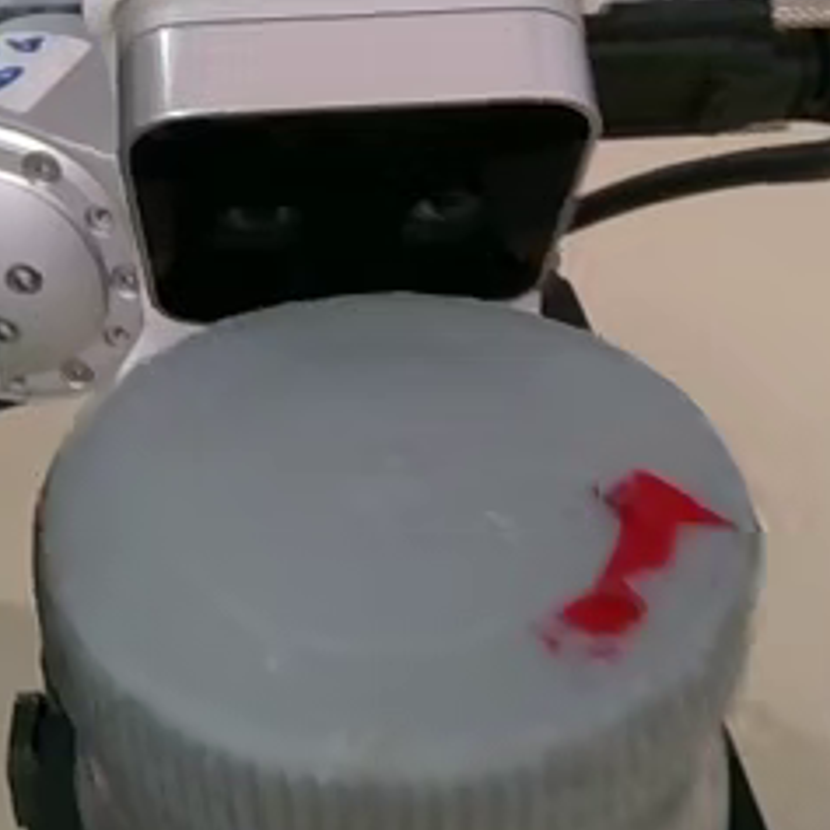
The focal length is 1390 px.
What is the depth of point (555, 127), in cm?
11.2
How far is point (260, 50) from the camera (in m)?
0.111
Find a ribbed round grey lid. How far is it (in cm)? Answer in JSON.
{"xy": [400, 569], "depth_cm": 7.6}
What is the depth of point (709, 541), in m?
0.081
